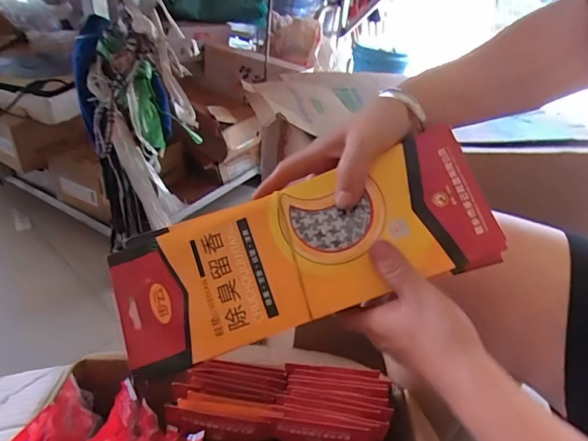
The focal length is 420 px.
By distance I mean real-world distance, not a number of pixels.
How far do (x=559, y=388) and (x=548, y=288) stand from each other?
0.299 feet

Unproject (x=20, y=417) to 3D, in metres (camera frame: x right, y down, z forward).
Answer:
(-0.268, 0.193, 0.408)

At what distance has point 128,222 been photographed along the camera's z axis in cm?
88.9

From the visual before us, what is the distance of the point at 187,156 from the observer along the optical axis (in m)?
1.068

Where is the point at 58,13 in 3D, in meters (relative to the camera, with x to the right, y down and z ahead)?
(-0.662, -0.585, 1.179)

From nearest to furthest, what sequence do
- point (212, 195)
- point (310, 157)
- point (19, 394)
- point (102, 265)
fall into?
1. point (310, 157)
2. point (19, 394)
3. point (102, 265)
4. point (212, 195)

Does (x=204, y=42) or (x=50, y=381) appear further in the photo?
(x=204, y=42)

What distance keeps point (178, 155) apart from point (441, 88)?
32.15 inches

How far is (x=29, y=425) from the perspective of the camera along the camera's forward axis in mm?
383

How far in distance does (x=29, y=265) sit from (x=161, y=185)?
56.7 centimetres

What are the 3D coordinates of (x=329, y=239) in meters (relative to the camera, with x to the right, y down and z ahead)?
(0.029, 0.015, 0.331)

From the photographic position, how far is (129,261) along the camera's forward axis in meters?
0.343

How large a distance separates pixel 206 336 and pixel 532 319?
0.970 feet

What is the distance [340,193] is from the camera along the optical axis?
0.326 m

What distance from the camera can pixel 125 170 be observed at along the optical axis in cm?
81.0

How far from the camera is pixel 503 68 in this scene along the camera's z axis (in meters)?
0.351

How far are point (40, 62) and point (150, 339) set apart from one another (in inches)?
40.99

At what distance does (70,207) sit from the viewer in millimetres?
1022

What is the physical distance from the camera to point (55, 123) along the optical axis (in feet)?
3.101

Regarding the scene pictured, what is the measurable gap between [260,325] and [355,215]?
114mm

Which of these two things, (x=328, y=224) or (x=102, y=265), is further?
(x=102, y=265)

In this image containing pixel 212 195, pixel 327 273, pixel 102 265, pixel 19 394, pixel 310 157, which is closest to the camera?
pixel 327 273

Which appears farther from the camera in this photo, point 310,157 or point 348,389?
point 348,389
